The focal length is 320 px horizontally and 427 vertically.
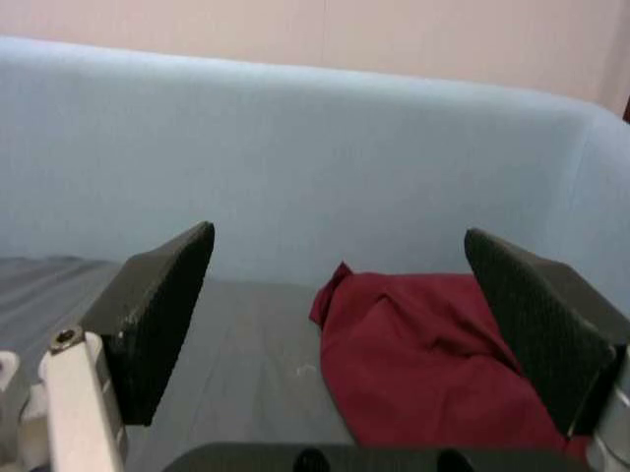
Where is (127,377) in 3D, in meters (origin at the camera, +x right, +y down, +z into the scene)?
(-0.045, 0.025, 0.077)

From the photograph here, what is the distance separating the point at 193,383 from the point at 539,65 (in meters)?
0.909

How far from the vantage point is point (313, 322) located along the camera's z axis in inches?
21.18

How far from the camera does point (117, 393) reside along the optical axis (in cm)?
7.8

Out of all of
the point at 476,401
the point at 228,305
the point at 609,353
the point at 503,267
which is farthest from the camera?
the point at 228,305

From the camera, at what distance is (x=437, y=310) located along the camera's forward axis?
45.4cm

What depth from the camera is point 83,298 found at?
582 millimetres

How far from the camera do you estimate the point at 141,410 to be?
0.081 metres

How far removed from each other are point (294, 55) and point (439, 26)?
342 mm

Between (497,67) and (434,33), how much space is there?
169mm

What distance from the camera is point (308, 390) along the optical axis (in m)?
0.426

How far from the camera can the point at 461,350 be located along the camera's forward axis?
41.2 cm

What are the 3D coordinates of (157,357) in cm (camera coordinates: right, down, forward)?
(-4.3, 2.5, 8.7)

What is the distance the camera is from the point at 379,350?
423mm

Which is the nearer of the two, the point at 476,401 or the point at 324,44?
the point at 476,401

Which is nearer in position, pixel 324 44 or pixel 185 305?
pixel 185 305

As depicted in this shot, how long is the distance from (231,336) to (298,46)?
1.714ft

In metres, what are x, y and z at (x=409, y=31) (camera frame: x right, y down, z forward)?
(0.229, -0.362, 0.741)

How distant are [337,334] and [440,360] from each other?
0.140m

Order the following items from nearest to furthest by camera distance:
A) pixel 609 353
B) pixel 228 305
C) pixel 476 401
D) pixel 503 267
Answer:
pixel 609 353 < pixel 503 267 < pixel 476 401 < pixel 228 305

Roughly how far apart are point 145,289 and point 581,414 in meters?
0.114

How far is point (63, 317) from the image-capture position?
52.8 cm

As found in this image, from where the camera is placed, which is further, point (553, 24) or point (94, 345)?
point (553, 24)
